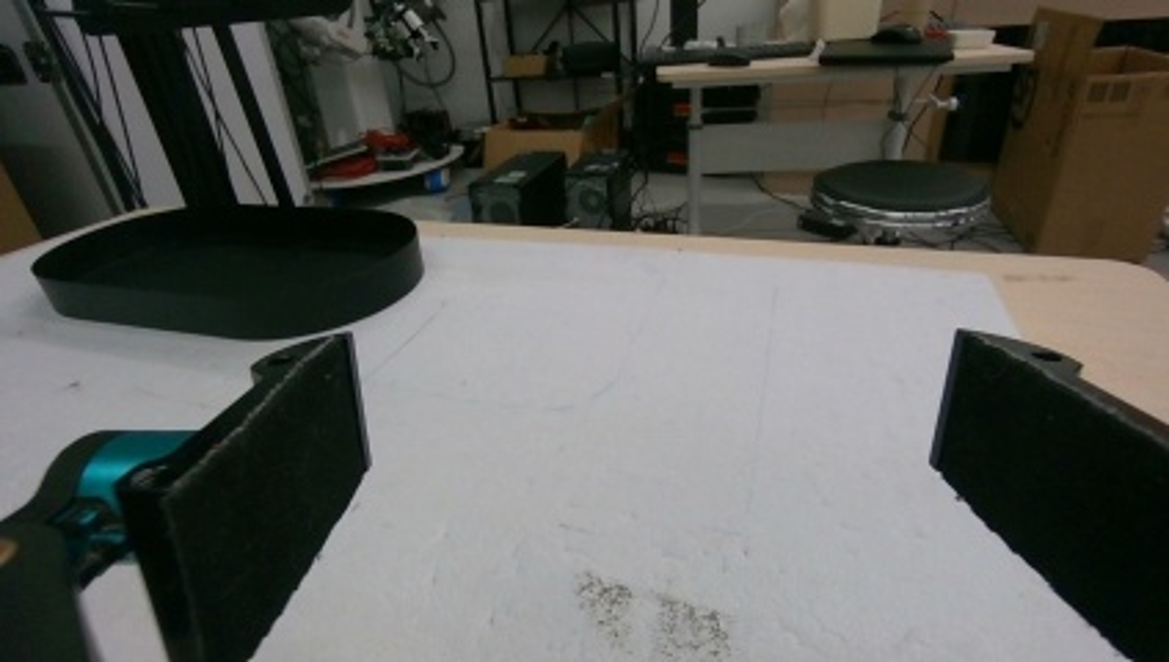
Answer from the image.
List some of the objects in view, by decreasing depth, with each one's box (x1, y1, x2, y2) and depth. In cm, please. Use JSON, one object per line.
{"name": "cardboard box", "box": [502, 55, 551, 77], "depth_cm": 304.6}
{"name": "white desk", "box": [312, 143, 463, 193], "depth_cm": 277.1}
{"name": "cardboard box", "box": [482, 99, 623, 171], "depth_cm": 258.5}
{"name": "black computer tower", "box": [565, 152, 634, 229], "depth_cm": 182.7}
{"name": "white desk", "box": [659, 44, 1031, 234], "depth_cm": 178.4}
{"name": "black computer tower", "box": [469, 152, 565, 226], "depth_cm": 173.6}
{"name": "cardboard box", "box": [993, 8, 1169, 262], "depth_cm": 157.6}
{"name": "computer keyboard", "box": [640, 41, 816, 66], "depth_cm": 144.0}
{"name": "black round stool", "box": [811, 160, 990, 245], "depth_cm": 106.9}
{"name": "black oval tray", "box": [33, 207, 425, 339], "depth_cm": 47.0}
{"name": "white desk", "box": [0, 223, 1169, 662], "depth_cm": 26.0}

